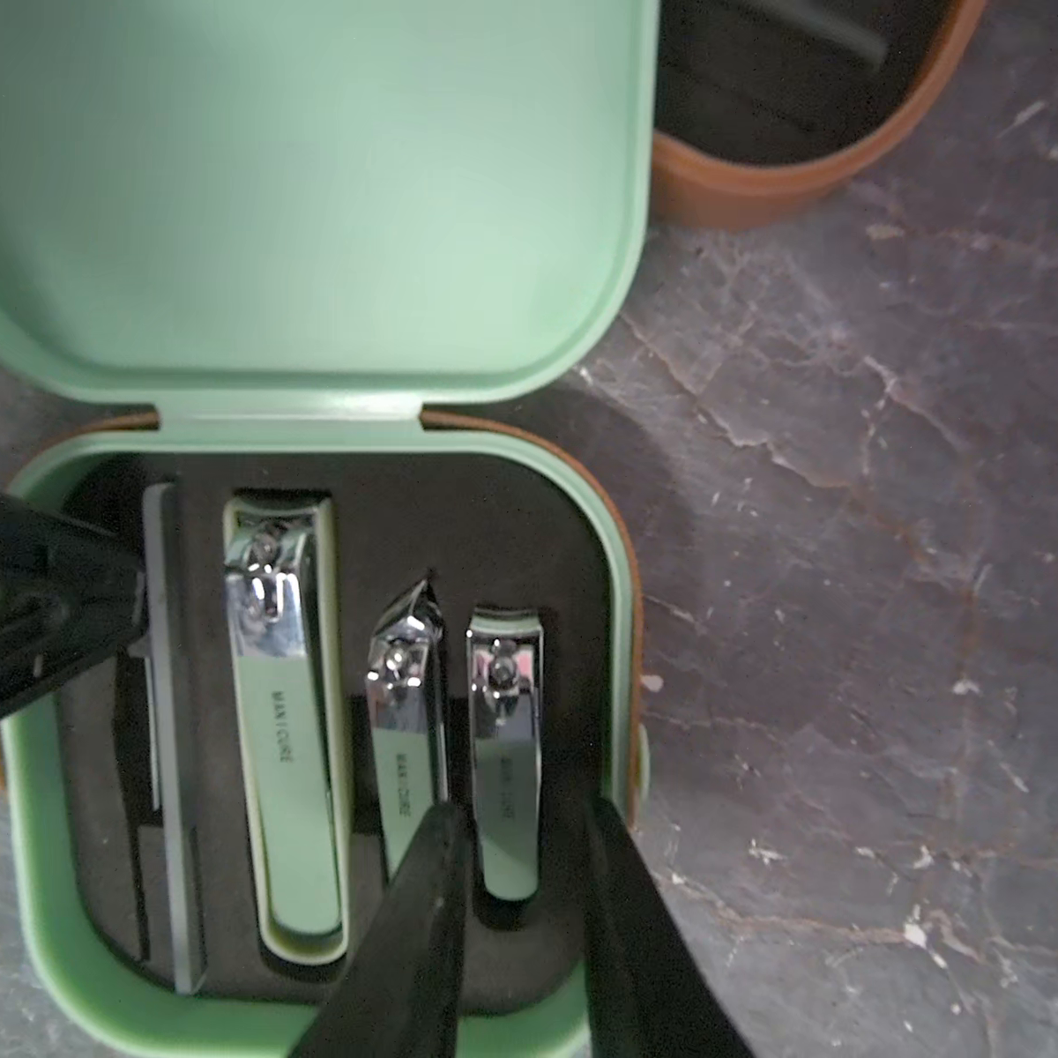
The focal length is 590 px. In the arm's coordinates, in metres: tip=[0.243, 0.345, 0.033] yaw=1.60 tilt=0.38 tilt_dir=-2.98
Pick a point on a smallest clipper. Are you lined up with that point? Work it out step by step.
Smallest clipper: pixel (501, 697)
Spot straight below the gripper: (534, 813)
Error right in the image ≈ -0.005 m
Error up in the image ≈ 0.021 m
Image right, in the arm's axes = (cos(yaw), sin(yaw)) = (cos(1.60), sin(1.60)) = (-0.029, 1.000)
Image up, in the arm's axes = (-sin(yaw), cos(yaw)) = (-1.000, -0.029)
Move = error right · image right + error up · image up = -0.005 · (-0.029, 1.000) + 0.021 · (-1.000, -0.029) = (-0.021, -0.006) m
New position = tip + move = (0.243, 0.345) + (-0.021, -0.006) = (0.222, 0.339) m
Length of the move = √((-0.021)² + (-0.006)²) = 0.022 m
Lined up (within 0.02 m)? 0.022 ≥ 0.02, so no
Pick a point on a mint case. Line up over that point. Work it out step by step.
Mint case: pixel (29, 824)
Spot straight below the gripper: (534, 813)
Error right in the image ≈ -0.093 m
Error up in the image ≈ -0.005 m
Image right, in the arm's axes = (cos(yaw), sin(yaw)) = (cos(1.60), sin(1.60)) = (-0.029, 1.000)
Image up, in the arm's axes = (-sin(yaw), cos(yaw)) = (-1.000, -0.029)
Move = error right · image right + error up · image up = -0.093 · (-0.029, 1.000) + (-0.005) · (-1.000, -0.029) = (0.008, -0.093) m
New position = tip + move = (0.243, 0.345) + (0.008, -0.093) = (0.251, 0.252) m
Length of the move = √(0.008² + (-0.093)²) = 0.093 m
Already lined up (within 0.02 m)? 0.093 ≥ 0.02, so no
